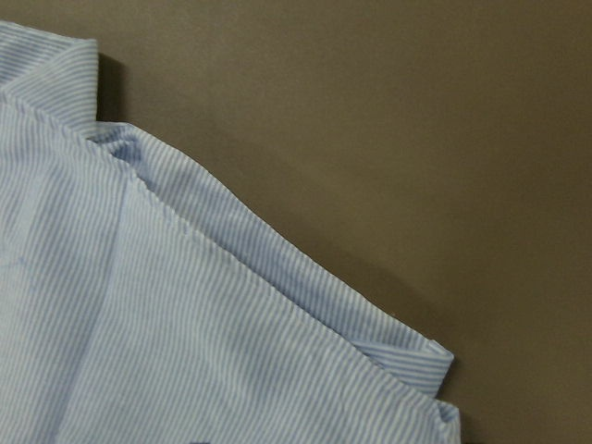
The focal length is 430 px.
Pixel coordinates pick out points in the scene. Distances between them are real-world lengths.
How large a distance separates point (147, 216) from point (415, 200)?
121 millimetres

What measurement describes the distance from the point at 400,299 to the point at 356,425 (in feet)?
0.18

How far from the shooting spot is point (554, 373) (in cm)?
16.7

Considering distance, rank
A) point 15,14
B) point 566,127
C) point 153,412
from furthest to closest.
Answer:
point 15,14 > point 153,412 > point 566,127

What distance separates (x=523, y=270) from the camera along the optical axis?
0.17 meters

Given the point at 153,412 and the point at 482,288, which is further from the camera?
the point at 153,412

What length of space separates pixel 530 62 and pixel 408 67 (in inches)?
1.87

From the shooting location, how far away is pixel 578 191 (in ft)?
0.55

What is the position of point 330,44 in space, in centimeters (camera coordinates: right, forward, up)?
(1.5, 18.8, 7.7)

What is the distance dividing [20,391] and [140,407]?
0.07 meters

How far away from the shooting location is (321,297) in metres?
0.18

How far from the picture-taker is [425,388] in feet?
0.56

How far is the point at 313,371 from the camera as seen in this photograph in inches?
7.03

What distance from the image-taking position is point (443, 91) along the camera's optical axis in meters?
0.18

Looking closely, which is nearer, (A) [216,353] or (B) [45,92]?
(A) [216,353]

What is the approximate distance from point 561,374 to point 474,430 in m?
0.04

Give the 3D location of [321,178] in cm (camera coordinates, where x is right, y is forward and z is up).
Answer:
(1.1, 18.8, 1.9)

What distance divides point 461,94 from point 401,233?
0.06 meters

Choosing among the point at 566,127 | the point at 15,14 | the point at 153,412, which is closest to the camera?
the point at 566,127

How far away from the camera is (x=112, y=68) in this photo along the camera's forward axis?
211 mm

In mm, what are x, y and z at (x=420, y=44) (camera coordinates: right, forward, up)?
(52, 180, 74)

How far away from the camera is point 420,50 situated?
0.590 ft

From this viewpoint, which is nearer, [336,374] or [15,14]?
[336,374]
